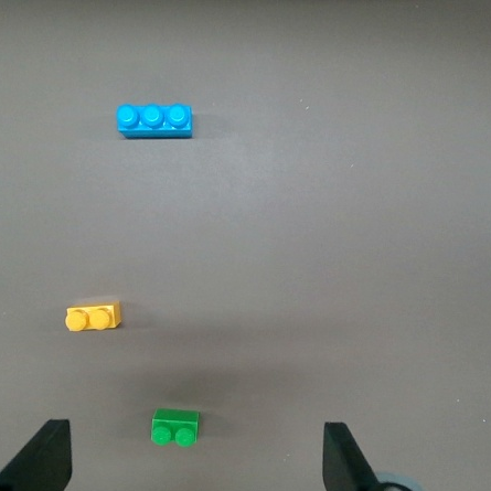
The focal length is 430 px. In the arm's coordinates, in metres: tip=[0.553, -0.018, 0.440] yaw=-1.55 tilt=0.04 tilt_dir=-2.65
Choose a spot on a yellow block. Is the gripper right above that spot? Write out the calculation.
Yellow block: at (88, 317)
Where the gripper would land: (214, 276)
Offset right in the picture ≈ -0.166 m
Offset up in the picture ≈ -0.045 m
Picture right, in the arm's axes = (cos(yaw), sin(yaw)) = (cos(-1.55), sin(-1.55)) = (0.021, -1.000)
Picture up, in the arm's axes = (-sin(yaw), cos(yaw)) = (1.000, 0.021)
Move = offset right × picture right + offset up × picture up = -0.166 × (0.021, -1.000) + (-0.045) × (1.000, 0.021) = (-0.048, 0.165) m
New position = tip + move = (0.553, -0.018) + (-0.048, 0.165) = (0.505, 0.147) m
Distance to move = √((-0.048)² + 0.165²) = 0.172 m
Lined up (within 0.02 m)? 0.172 ≥ 0.02, so no
